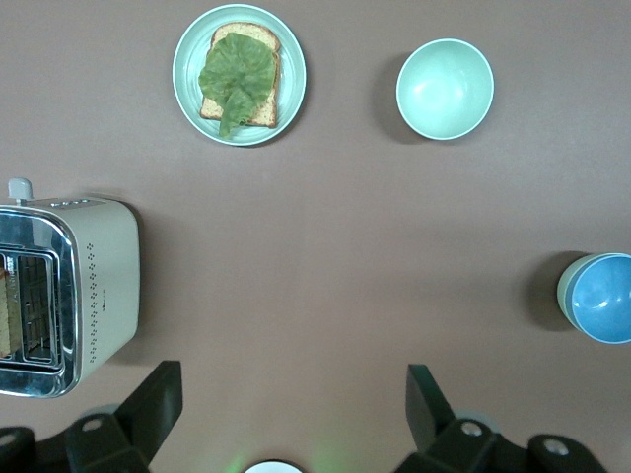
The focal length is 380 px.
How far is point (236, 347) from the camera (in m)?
0.667
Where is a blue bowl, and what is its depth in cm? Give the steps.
Pixel: (595, 286)
Endpoints: (594, 255), (594, 338)
Apparent size = 338 - 255 = 83 px
Real size ≈ 12.8 cm
Depth = focal length × real size / apparent size = 380 × 12.8 / 83 = 58.6 cm
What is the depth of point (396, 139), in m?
0.595
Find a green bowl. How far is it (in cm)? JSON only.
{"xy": [446, 84], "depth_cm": 56.6}
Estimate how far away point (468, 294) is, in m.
0.636
